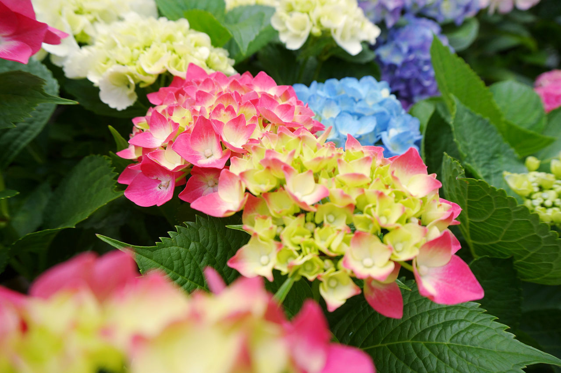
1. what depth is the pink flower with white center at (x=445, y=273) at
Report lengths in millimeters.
340mm
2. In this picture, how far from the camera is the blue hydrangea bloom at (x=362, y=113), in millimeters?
515mm
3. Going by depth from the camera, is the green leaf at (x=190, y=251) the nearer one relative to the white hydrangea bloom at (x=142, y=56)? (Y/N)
Y
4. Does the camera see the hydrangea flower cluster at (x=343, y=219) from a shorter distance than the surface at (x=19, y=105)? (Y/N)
Y
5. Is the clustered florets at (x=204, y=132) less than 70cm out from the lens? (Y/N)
Y
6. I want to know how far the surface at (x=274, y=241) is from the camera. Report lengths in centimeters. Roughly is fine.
33cm
